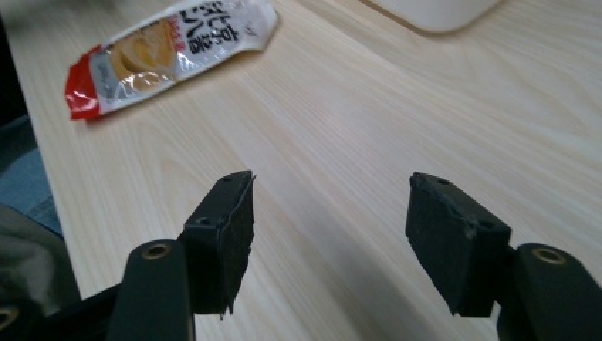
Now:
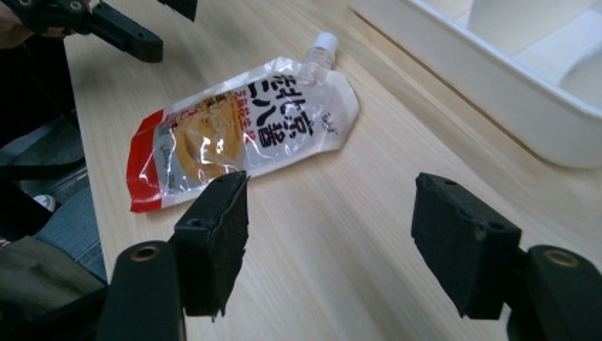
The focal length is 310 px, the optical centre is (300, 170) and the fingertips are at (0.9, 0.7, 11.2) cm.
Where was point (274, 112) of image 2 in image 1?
[202, 26]
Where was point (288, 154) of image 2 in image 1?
[216, 57]
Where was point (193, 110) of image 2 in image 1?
[128, 34]
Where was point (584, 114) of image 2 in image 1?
out of view
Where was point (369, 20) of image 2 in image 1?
out of view
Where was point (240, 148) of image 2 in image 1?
[172, 56]
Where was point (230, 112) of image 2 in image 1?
[162, 31]
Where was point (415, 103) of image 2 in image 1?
[325, 11]
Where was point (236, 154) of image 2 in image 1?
[168, 61]
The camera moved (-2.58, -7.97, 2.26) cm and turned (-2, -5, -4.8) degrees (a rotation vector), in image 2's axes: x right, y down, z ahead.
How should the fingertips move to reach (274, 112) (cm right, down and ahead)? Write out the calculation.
Same point in image 1: (202, 26)
Lens distortion: small
Corrected for the turn = (202, 26) rotated by (2, 5, 4.8) degrees = (242, 9)
Shift in y = 9 - 112 = -103 px
Pixels from centre = 9 - 170 = -161 px
Depth = (focal length * move down - pixels from centre * move ahead) / shift = (310 * (-7.97) - (-161) * 2.26) / (-103) = (-2470.7 - (-363.86)) / (-103) = -2106.84 / (-103) = 20.5 cm
Right of the camera = (x - centre x) * depth / focal length = (274 - 300) * 20.5 / 310 = -1.7 cm
Down from the camera = (y - centre y) * depth / focal length = (112 - 170) * 20.5 / 310 = -3.8 cm
Offset = (right, down, depth) - fingertips = (-1.7, -3.8, 20.5) - (0.9, 0.7, 11.2) = (-2.6, -4.5, 9.3) cm
Between the fingers? no
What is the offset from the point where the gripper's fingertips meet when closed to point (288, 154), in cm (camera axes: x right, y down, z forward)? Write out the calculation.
Same point in image 1: (216, 57)
Lens distortion: small
Corrected for the turn = (216, 57) rotated by (2, 5, 4.8) degrees = (254, 41)
Shift in y = 41 - 154 = -113 px
Pixels from centre = 41 - 170 = -129 px
Depth = (focal length * move down - pixels from centre * move ahead) / shift = (310 * (-7.97) - (-129) * 2.26) / (-113) = (-2470.7 - (-291.54)) / (-113) = -2179.16 / (-113) = 19.3 cm
Right of the camera = (x - centre x) * depth / focal length = (288 - 300) * 19.3 / 310 = -0.7 cm
Down from the camera = (y - centre y) * depth / focal length = (154 - 170) * 19.3 / 310 = -1.0 cm
Offset = (right, down, depth) - fingertips = (-0.7, -1.0, 19.3) - (0.9, 0.7, 11.2) = (-1.6, -1.7, 8.1) cm
Between the fingers? no
